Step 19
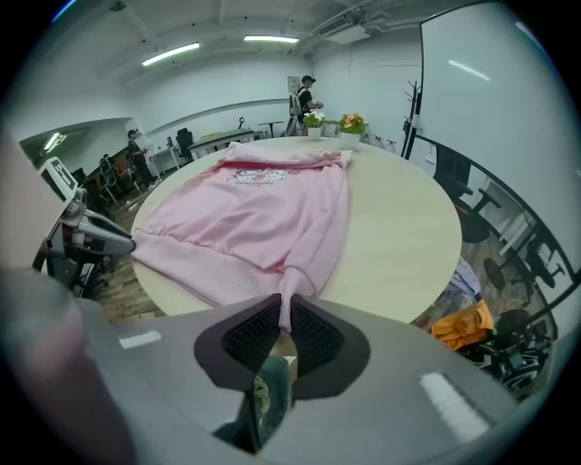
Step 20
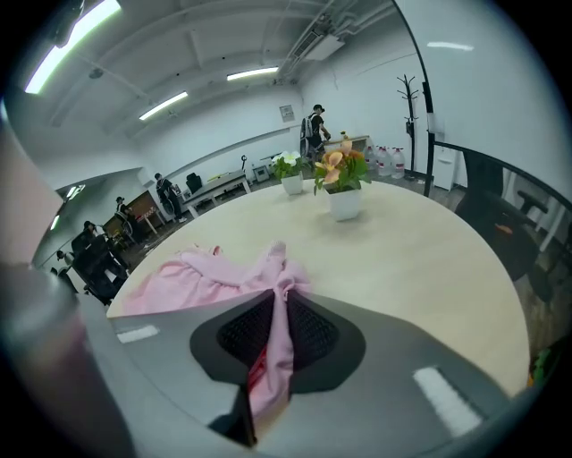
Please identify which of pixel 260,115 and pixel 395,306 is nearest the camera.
pixel 395,306
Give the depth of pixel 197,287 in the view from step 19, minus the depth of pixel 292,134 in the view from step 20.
-4092mm
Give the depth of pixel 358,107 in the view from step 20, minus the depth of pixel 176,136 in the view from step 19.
-831mm
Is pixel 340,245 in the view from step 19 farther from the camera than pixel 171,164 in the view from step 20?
no
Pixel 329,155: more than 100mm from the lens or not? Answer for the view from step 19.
yes
